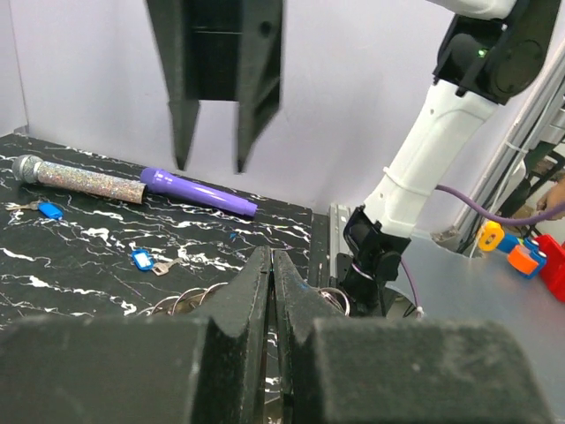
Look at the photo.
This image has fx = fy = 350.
distance from camera to the spot at x=470, y=31 (millimetres):
373
the spot at x=213, y=105 depth from viewpoint (millimetres):
709
measured depth of the spot at x=200, y=219 (millimetres):
648
closer one (the spot at x=178, y=384, the spot at x=23, y=223):
spot at x=178, y=384
the spot at x=200, y=219 to the spot at x=178, y=384 dist (millimetres):
627
sensor-to-spot at x=552, y=253 distance (millimetres):
716
